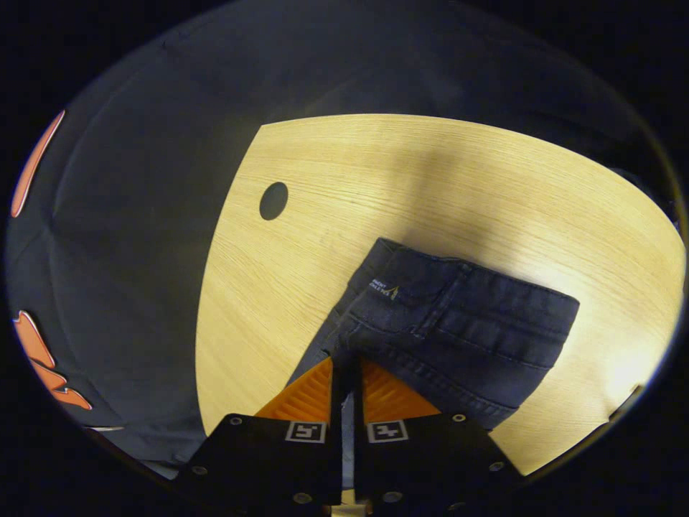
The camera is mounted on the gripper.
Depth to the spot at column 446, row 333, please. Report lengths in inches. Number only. 5.6
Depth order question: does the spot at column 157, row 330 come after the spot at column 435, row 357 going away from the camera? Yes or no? yes
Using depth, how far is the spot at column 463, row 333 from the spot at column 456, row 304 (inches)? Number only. 0.9
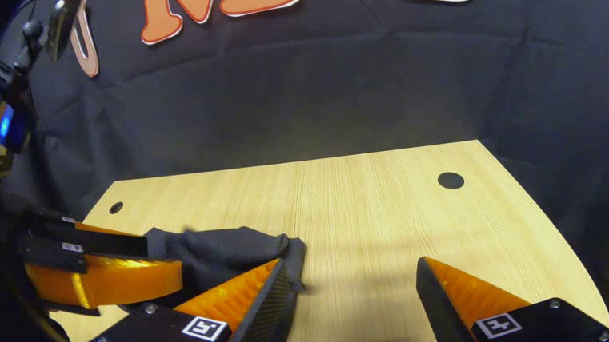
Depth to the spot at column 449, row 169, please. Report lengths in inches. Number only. 18.8
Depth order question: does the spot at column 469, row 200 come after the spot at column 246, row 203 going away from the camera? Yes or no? no
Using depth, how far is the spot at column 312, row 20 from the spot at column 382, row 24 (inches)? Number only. 4.8
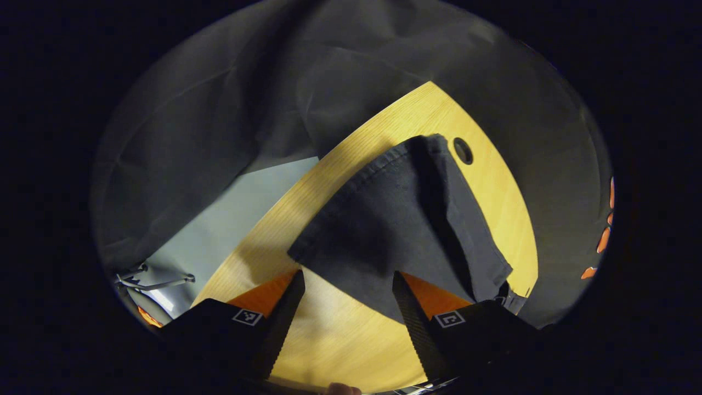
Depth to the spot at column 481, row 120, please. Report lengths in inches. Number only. 11.2
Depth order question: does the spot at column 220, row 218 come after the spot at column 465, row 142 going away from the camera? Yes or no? yes
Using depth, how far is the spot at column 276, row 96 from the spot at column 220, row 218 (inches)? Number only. 25.0
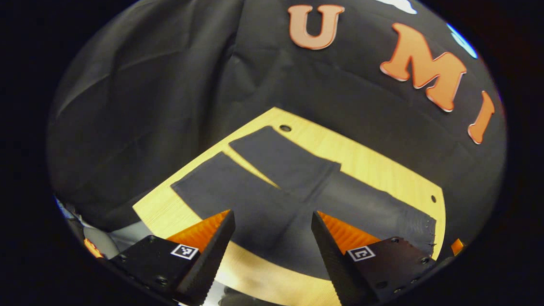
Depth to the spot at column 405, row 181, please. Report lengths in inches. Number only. 20.9
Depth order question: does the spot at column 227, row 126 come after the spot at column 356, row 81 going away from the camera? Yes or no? yes
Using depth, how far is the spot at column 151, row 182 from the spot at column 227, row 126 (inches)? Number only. 27.2
